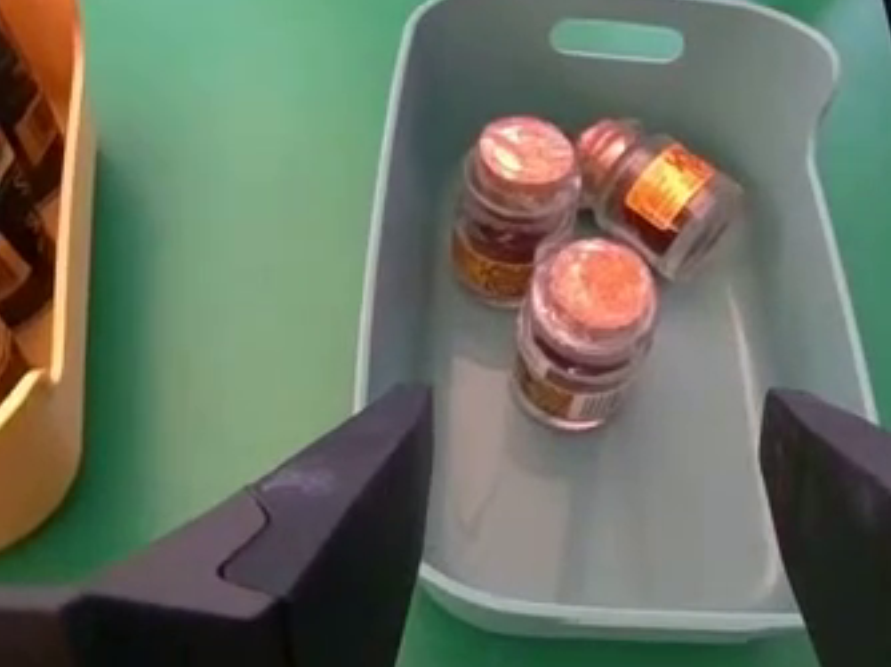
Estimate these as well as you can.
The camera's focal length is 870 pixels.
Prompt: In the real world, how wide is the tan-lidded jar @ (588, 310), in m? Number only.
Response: 0.039

